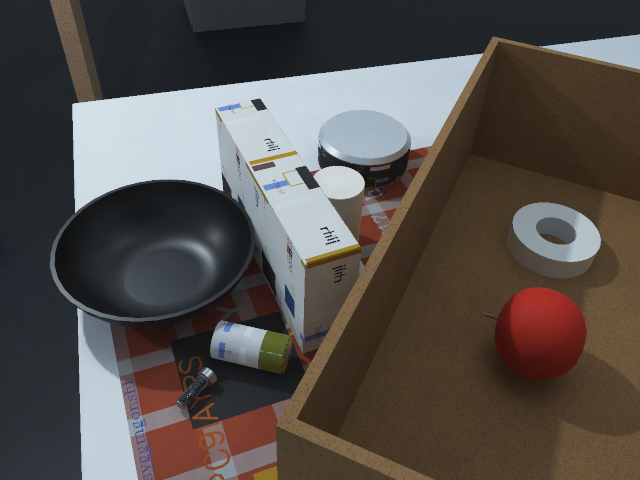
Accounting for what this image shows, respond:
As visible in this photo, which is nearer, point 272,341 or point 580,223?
point 272,341

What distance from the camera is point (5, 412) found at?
1.131 meters

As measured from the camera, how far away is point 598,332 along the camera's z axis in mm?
444

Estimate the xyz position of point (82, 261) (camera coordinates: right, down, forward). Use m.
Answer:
(-0.178, 0.016, 0.456)

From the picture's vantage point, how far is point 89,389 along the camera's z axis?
0.400 meters

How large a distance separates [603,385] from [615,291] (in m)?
0.093

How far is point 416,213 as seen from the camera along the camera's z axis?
0.391m

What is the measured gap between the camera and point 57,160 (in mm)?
1670

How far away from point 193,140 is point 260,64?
156.7 centimetres

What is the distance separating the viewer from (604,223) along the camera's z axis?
52.9cm

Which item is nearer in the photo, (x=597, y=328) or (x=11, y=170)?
(x=597, y=328)

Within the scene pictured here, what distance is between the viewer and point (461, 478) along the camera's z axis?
36.3 centimetres

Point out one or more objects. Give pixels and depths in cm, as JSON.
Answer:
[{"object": "bolt", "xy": [196, 387], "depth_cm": 39.3}, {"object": "battery", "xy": [251, 346], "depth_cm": 40.0}]

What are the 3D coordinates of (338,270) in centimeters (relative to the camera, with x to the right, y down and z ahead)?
(1.1, 1.9, 37.8)

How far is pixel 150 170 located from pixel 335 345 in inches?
13.52

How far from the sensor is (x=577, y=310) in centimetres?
38.7

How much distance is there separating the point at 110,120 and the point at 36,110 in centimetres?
140.4

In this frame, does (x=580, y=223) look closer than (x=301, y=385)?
No
